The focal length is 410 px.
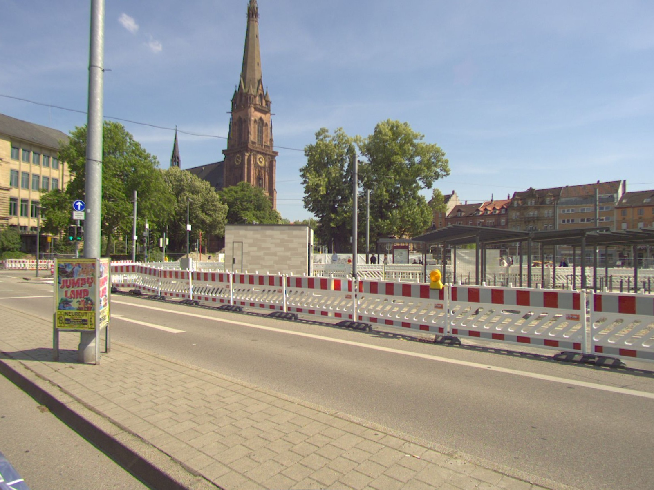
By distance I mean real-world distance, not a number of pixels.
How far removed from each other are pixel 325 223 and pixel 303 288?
158 ft

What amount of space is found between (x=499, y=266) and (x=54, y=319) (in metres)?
20.1

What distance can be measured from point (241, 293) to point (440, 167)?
45358 mm

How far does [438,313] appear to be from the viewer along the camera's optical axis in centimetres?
1280

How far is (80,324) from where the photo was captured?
829 centimetres

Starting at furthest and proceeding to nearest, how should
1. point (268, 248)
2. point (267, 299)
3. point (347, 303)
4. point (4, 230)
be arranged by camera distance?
point (4, 230) > point (268, 248) > point (347, 303) > point (267, 299)

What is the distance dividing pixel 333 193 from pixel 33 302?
46.1 m

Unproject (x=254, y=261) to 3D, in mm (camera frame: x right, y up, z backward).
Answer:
(-3198, -726, -17693)

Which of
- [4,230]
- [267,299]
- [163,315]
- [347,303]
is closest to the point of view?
[163,315]

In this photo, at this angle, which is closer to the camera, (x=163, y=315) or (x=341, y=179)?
(x=163, y=315)

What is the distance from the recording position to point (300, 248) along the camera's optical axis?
57.6 feet

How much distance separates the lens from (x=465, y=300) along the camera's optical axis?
7525mm

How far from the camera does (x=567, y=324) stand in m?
11.2

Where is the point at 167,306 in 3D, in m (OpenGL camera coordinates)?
(-5.07, -1.89, -12.72)

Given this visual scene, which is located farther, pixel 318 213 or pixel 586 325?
pixel 318 213

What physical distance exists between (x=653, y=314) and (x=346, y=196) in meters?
50.1

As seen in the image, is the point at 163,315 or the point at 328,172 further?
the point at 328,172

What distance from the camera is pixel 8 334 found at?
6594 mm

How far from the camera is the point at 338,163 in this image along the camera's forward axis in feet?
210

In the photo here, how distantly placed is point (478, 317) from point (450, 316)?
1.86 meters

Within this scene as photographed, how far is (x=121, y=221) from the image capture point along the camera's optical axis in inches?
2193

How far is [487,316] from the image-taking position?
12360 mm

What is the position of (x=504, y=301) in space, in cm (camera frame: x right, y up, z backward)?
(301, -93, -713)
